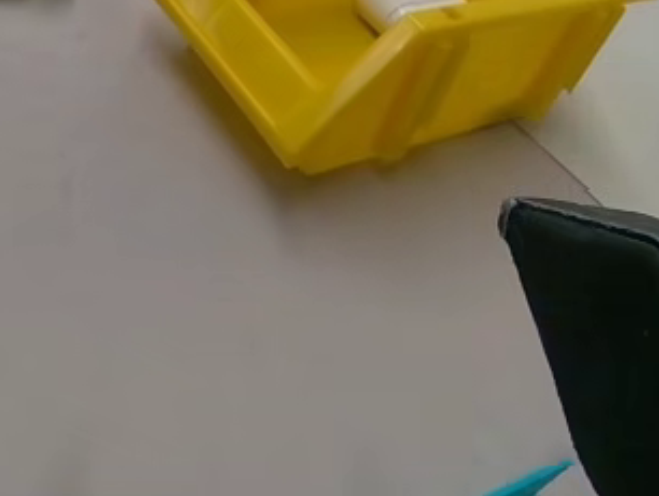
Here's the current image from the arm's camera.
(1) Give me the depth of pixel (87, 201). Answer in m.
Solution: Depth: 0.273 m.
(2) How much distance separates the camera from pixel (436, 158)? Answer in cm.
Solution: 34.4 cm, roughly.
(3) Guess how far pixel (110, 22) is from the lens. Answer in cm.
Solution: Close to 34.0 cm.
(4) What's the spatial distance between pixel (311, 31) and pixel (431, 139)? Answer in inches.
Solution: They're about 3.2 in apart.
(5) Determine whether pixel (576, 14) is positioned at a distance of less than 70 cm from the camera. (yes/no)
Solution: Yes.
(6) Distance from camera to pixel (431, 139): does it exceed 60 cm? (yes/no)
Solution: No.
